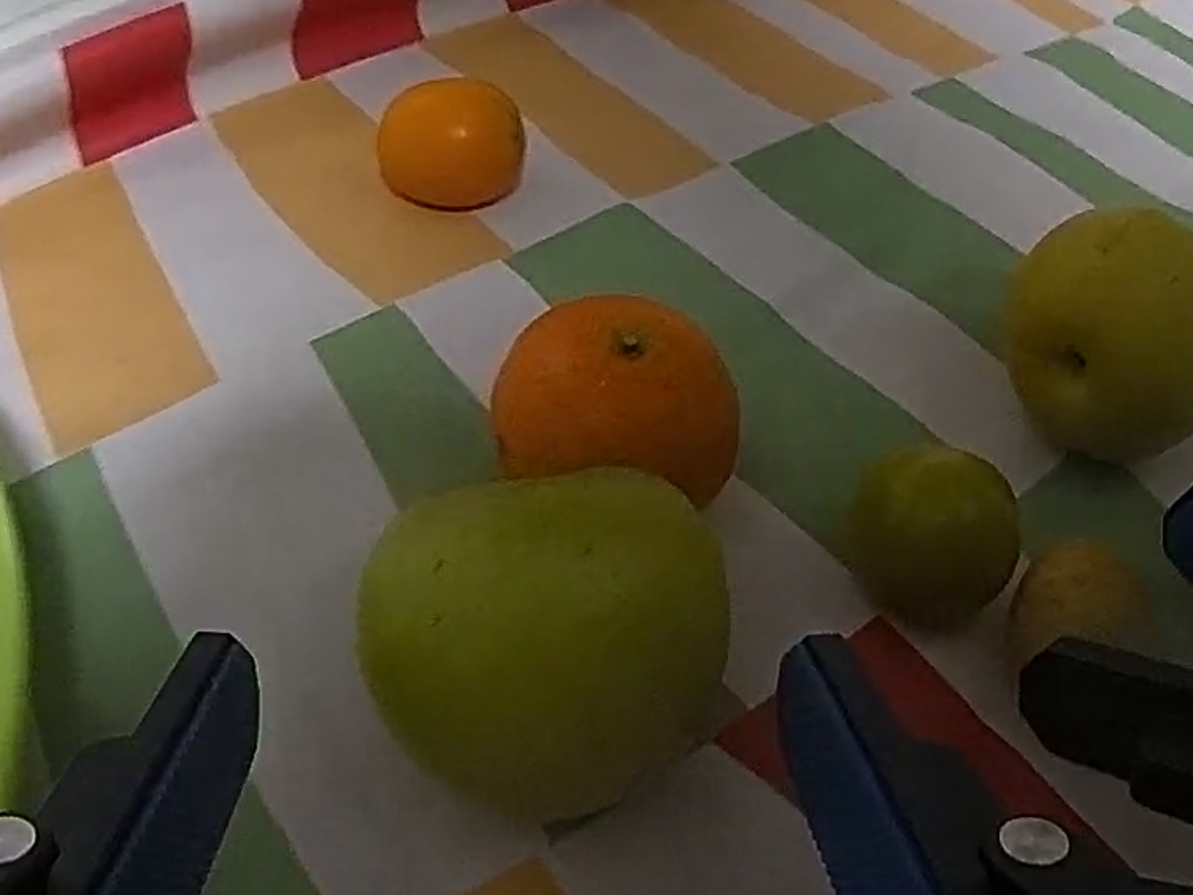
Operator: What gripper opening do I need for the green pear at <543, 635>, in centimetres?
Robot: 4.6 cm
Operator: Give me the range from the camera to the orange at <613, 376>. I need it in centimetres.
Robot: 14.9 cm
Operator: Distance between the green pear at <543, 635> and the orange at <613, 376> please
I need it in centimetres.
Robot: 5.1 cm
